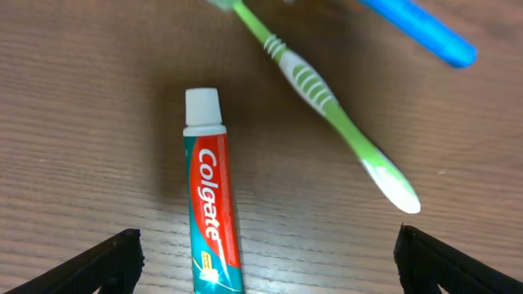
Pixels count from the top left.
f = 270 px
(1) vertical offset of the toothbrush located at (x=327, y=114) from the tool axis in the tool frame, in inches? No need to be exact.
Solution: up: 1
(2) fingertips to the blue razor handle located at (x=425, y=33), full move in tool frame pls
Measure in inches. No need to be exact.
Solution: right: 3, up: 3, forward: 3
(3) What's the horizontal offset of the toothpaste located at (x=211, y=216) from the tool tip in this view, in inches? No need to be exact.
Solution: left: 1
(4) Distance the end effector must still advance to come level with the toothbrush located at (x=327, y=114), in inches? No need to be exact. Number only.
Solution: 3
